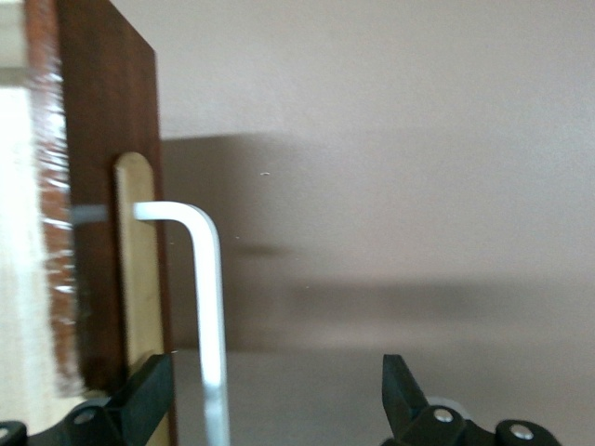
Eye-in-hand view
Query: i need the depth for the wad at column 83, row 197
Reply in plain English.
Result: I can't tell, because I don't see any wad.
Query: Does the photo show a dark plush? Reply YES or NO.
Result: NO
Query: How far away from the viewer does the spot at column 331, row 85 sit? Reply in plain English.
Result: Somewhere near 280 millimetres.
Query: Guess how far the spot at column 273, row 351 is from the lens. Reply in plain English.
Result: About 294 millimetres from the camera.
